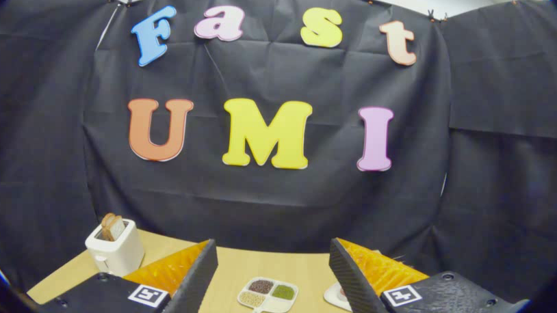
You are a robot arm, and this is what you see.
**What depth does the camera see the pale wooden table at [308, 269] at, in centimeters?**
I'd say 69.4 cm.

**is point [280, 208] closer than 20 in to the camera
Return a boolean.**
false

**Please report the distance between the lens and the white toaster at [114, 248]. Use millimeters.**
409 mm, roughly.

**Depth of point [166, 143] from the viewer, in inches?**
Approximately 32.4 in.

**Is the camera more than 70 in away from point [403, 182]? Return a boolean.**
false

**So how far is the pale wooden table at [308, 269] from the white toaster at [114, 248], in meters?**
0.642 m

